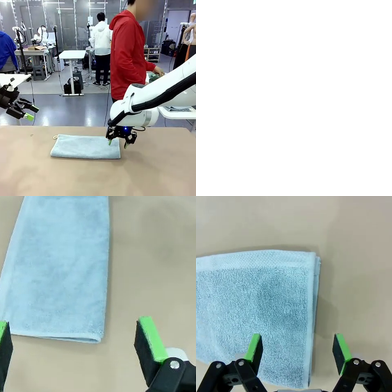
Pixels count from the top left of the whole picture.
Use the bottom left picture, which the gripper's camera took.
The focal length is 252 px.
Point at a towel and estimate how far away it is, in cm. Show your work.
Pixel: (56, 263)
Endpoints: (7, 252), (108, 262)
Apparent span = √((108 − 7)² + (262 − 252)²) = 101 px
Physical span ≈ 17.6 cm
Depth = focal length × physical span ÷ apparent span = 252 × 17.6 ÷ 101 = 43.9 cm
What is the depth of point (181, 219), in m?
0.50
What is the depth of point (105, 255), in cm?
43.2
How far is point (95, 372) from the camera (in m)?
0.33
